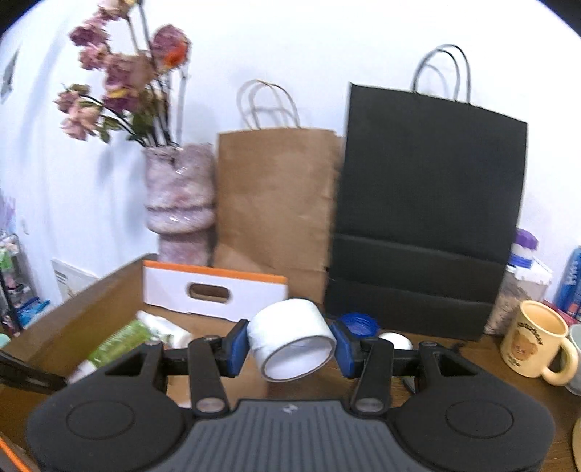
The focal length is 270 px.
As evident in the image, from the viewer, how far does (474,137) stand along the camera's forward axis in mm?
258

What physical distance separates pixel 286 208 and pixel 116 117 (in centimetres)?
39.3

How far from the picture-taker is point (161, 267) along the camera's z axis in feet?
1.218

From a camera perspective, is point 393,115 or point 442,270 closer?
point 393,115

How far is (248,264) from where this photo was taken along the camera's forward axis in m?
0.464

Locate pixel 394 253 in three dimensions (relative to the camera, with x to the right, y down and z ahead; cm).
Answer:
(13.7, -1.2, 34.1)

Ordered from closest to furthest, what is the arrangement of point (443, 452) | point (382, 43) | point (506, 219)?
point (443, 452) < point (506, 219) < point (382, 43)

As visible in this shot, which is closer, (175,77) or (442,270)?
(442,270)

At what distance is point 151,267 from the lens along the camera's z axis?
0.372m

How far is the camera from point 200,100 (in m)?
0.450

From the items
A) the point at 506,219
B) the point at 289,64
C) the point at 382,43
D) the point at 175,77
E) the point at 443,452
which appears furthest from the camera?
the point at 175,77

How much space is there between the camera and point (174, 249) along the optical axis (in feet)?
1.498

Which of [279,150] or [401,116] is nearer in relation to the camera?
[401,116]

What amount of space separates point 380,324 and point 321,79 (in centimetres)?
40.9

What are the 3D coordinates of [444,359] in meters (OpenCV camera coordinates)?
(0.052, 0.033, 0.077)

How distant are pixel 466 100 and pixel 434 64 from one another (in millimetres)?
82

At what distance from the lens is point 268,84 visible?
391 millimetres

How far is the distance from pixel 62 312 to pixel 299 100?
558mm

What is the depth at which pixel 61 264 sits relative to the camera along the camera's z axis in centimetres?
83.0

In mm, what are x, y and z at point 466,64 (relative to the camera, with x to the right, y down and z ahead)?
(297, -336, 291)

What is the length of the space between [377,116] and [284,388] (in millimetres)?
342

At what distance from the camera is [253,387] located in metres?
0.265

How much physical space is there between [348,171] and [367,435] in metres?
0.324
